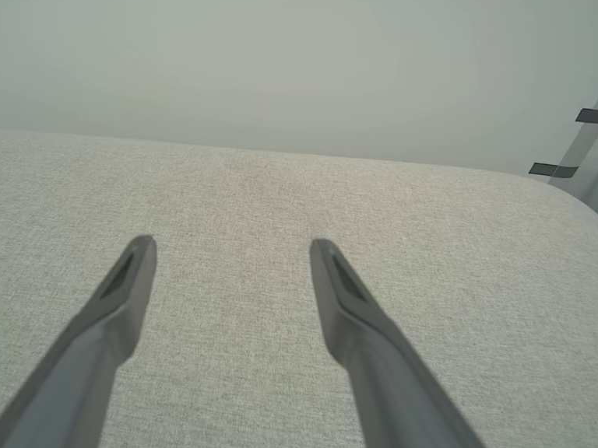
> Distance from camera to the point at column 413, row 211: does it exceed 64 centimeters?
No.
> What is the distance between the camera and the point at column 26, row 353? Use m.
Close to 0.202 meters.
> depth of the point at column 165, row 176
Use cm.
Roughly 37.0 centimeters from the viewpoint.
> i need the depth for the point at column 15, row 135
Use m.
0.412 meters or so.
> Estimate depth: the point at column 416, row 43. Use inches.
It's roughly 22.2 inches from the lens.
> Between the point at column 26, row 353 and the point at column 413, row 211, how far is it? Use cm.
Somewhere around 33.8 centimeters.
